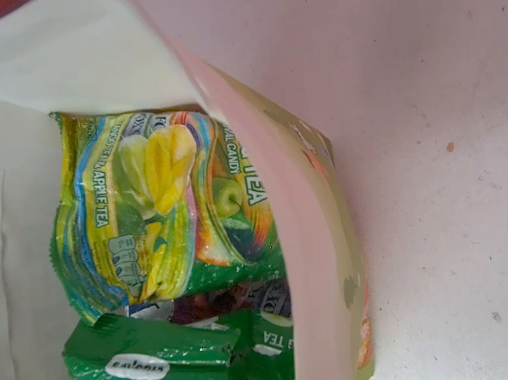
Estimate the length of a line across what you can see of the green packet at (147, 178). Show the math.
Physical size ≈ 10.0 cm
Endpoints: (131, 113), (177, 297)
Size in the image = √((177 - 131)² + (297 - 113)²) = 190 px
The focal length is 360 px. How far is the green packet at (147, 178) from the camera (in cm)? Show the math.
Depth = focal length × physical size / size in the image = 360 × 10.0 / 190 = 18.9 cm
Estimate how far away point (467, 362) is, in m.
0.30
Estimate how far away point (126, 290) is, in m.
0.18
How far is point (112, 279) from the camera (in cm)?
18.6
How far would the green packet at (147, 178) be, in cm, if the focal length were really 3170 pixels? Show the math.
Depth = focal length × physical size / size in the image = 3170 × 10.0 / 190 = 166.8 cm
